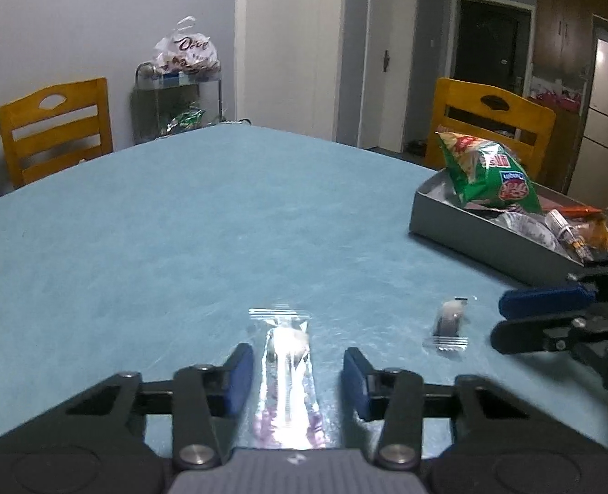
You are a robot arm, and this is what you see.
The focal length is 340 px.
For the point at (403, 430) and the point at (210, 199), whose distance to the camera is larger? the point at (210, 199)
What's the depth of the point at (411, 224) in this frame? No need to be exact. 12 inches
the depth at the point at (440, 51)? No need to be exact. 127 inches
Identify whichever of the point at (369, 304) and the point at (570, 177) lies farther from the camera. the point at (570, 177)
